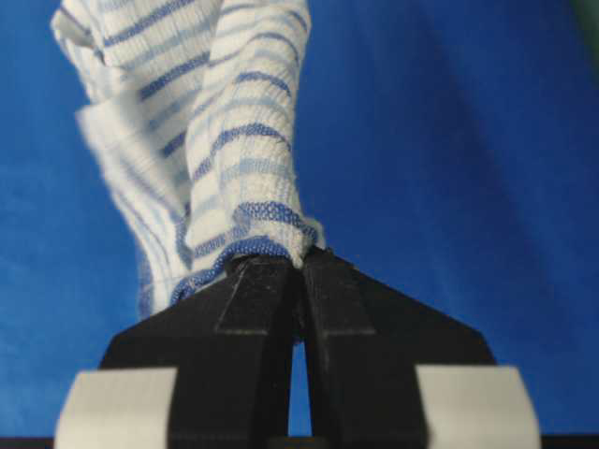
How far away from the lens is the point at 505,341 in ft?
1.228

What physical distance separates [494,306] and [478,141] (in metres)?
0.110

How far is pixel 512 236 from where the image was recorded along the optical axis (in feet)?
1.291

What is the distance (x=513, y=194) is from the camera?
0.401m

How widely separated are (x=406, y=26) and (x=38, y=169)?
25.7cm

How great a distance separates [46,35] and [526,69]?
0.319 meters

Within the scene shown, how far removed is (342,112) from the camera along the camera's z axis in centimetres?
39.8

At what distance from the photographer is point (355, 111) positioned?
39.9 cm

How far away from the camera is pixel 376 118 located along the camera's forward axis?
40.0cm

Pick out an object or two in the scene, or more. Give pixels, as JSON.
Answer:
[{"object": "towel", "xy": [235, 140]}]

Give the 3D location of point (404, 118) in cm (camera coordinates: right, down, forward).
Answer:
(7.2, -7.6, 40.2)

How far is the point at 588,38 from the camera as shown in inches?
16.87

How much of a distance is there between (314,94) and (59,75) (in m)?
0.160

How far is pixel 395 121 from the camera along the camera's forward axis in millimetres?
401

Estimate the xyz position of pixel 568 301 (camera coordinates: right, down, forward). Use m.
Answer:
(0.173, 0.043, 0.386)
